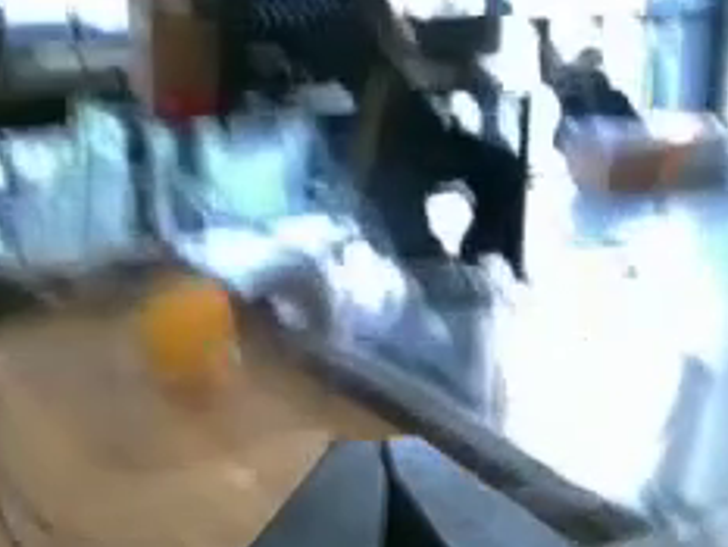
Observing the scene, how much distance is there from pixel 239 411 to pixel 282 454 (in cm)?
6.4

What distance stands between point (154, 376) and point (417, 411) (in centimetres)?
18.6

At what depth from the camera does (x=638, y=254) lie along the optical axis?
4.309 m

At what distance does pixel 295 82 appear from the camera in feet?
8.847

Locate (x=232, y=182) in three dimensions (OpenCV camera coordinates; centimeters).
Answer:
(-40.6, -27.5, 309.6)

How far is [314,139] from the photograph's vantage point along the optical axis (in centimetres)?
319.3

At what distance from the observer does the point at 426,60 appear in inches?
123.08

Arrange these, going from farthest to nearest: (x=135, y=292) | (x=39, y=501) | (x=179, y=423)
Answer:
1. (x=135, y=292)
2. (x=179, y=423)
3. (x=39, y=501)

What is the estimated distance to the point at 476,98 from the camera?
312.5cm

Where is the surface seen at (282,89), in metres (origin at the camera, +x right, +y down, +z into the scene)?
(-0.220, -0.485, 2.691)

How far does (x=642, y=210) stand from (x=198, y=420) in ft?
15.444

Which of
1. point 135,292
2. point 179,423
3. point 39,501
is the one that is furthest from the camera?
point 135,292

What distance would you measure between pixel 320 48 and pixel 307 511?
2687 millimetres

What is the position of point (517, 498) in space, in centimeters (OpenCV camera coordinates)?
(7.3, 11.0, 49.8)

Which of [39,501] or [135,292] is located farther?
[135,292]

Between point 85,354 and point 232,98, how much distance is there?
2.031 meters

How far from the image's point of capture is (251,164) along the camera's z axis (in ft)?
10.197

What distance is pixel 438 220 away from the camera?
136.37 inches

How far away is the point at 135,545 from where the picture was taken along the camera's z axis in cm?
46.0

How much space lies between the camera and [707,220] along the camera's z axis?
492.2 centimetres

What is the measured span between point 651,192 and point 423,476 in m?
5.488

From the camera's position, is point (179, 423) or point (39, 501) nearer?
point (39, 501)
